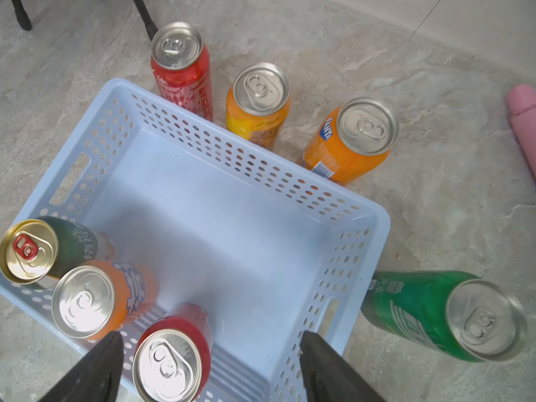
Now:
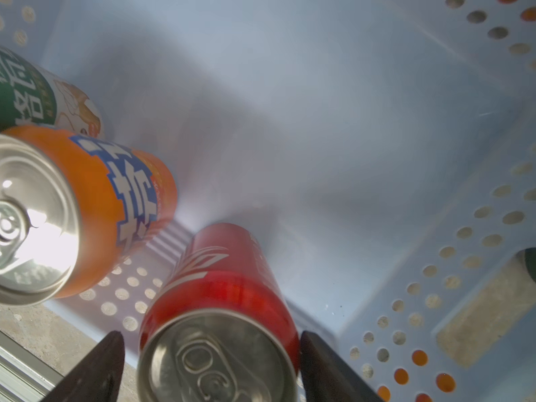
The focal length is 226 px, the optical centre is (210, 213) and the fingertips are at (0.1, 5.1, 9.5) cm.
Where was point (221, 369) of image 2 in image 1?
[170, 358]
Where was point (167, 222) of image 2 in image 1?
[151, 305]
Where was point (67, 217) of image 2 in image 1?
[109, 296]
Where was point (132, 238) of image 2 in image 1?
[132, 307]
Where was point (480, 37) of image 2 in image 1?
[305, 208]
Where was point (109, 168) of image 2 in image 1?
[125, 275]
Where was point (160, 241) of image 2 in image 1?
[145, 319]
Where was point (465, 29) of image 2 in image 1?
[298, 204]
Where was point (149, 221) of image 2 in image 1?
[140, 301]
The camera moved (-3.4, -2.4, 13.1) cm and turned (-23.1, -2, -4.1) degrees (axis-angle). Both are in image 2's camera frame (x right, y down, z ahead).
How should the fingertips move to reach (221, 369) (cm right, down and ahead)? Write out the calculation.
Match in image 1: (170, 358)
Lens distortion: small
With the camera's turn undone = (170, 358) rotated by (23.1, 2, 4.1) degrees = (178, 248)
Disparity in y = 248 - 369 = -121 px
Pixels from centre = 248 - 213 = 35 px
Depth = (focal length · move down - pixels from centre · move ahead) / disparity = (226 · (-2.4) - 35 · 13.1) / (-121) = (-542.4 - 458.5) / (-121) = -1000.9 / (-121) = 8.3 cm
Right of the camera ≈ 0.4 cm
Down from the camera ≈ 5.3 cm
From the fingertips = (right, down, depth) - fingertips = (0.4, 5.3, 8.3) - (0.1, 5.1, 9.5) = (0.3, 0.2, -1.2) cm
Would closing now pinch that exact spot? yes
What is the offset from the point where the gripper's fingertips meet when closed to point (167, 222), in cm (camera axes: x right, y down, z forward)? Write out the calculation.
Match in image 1: (151, 305)
Lens distortion: small, but non-square pixels can throw off triangulation
Estimated depth ≈ 17.7 cm
Right of the camera = (x - centre x) · depth / focal length = (167 - 210) · 17.7 / 226 = -3.4 cm
Down from the camera = (y - centre y) · depth / focal length = (222 - 213) · 17.7 / 226 = 0.7 cm
From the fingertips = (right, down, depth) - fingertips = (-3.4, 0.7, 17.7) - (0.1, 5.1, 9.5) = (-3.5, -4.4, 8.2) cm
Would closing now pinch that exact spot? no
